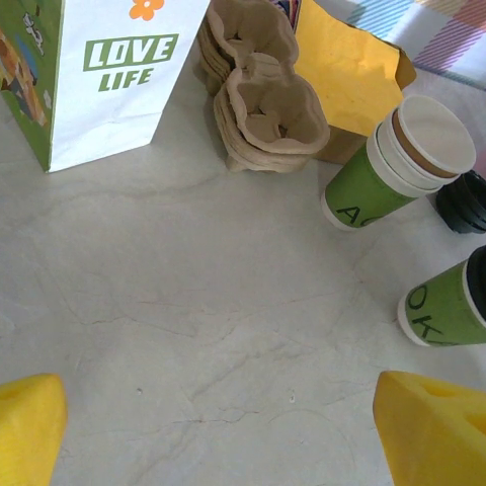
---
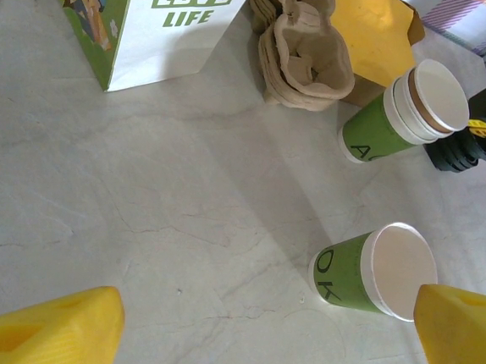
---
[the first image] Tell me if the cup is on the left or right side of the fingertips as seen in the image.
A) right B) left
A) right

